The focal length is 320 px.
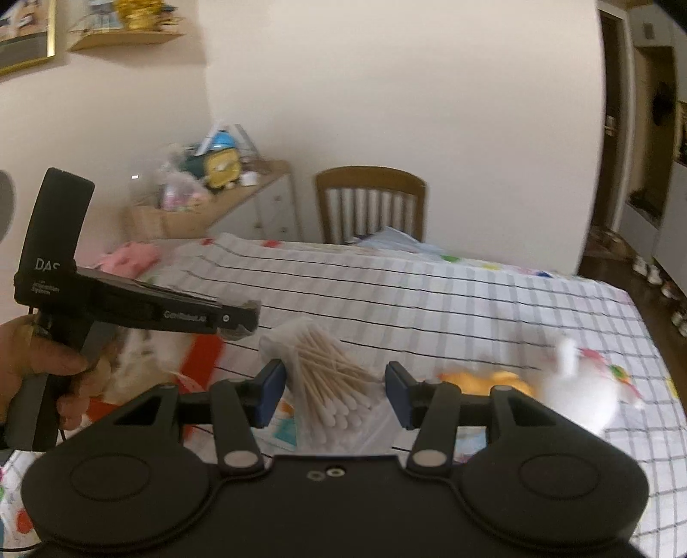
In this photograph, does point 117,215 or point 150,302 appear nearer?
point 150,302

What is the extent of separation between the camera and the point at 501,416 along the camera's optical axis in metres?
0.07

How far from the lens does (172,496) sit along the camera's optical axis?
0.137 feet

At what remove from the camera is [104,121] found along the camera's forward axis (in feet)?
2.27

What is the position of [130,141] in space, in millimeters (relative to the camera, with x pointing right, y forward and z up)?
(-695, 818, 509)

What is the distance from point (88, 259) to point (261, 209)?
0.62 meters

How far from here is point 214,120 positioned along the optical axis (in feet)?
3.94

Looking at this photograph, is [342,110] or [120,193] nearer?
[120,193]

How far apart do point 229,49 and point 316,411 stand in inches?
56.93

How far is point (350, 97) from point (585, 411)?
1.19 metres

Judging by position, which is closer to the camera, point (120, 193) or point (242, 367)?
point (242, 367)

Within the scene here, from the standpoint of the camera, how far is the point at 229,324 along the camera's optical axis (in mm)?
205

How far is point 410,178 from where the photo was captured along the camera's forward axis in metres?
1.02

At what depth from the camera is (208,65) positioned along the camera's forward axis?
3.430ft

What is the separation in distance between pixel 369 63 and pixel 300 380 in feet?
3.91

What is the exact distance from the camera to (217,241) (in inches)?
26.52

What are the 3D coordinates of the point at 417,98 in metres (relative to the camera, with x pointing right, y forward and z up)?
(0.285, 0.975, 0.705)

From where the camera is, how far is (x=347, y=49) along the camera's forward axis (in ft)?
3.02

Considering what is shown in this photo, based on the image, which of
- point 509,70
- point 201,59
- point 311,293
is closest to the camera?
point 311,293

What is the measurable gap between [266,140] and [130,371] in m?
1.16

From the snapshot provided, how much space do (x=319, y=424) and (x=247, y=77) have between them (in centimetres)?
137.4

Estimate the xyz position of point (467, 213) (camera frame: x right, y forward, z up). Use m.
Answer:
(0.512, 1.171, 0.316)

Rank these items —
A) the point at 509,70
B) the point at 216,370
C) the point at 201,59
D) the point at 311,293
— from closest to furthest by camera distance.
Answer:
the point at 216,370 → the point at 311,293 → the point at 509,70 → the point at 201,59
